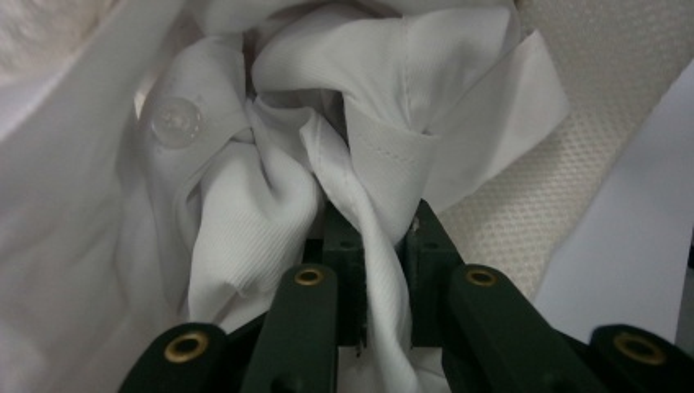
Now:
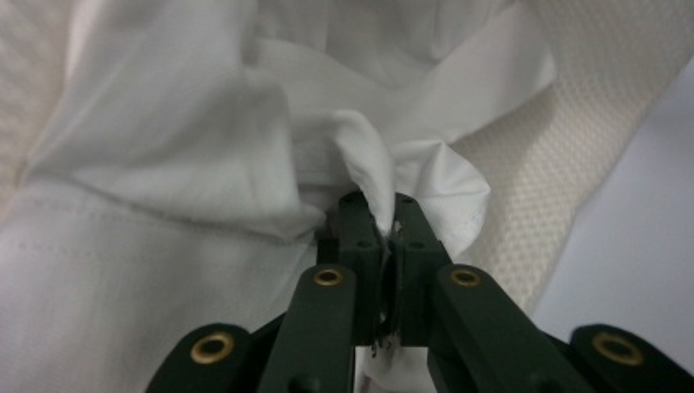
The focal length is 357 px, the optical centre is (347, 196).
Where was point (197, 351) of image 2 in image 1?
on the gripper
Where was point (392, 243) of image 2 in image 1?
on the gripper
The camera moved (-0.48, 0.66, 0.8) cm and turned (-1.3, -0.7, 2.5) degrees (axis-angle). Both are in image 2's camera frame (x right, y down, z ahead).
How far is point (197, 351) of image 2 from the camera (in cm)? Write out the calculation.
In image 1: it moves with the camera, so can't triangulate
Estimated depth ≈ 5.5 cm
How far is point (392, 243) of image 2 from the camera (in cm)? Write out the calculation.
In image 1: it moves with the camera, so can't triangulate
Estimated depth ≈ 8.4 cm
